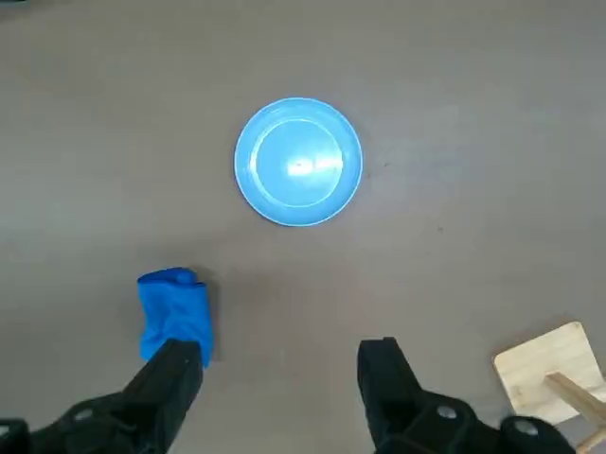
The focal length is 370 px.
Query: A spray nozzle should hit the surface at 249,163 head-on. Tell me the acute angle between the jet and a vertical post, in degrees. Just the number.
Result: 25
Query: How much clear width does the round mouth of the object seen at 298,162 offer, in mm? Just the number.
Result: 184
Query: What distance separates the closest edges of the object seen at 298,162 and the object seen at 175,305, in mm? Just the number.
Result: 142
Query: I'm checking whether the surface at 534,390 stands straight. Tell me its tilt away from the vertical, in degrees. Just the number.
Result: 88
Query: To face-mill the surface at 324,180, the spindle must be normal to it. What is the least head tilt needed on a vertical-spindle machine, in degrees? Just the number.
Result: 1
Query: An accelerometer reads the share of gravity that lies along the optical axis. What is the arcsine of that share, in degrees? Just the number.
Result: 85
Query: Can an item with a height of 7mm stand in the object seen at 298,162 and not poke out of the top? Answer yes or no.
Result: yes
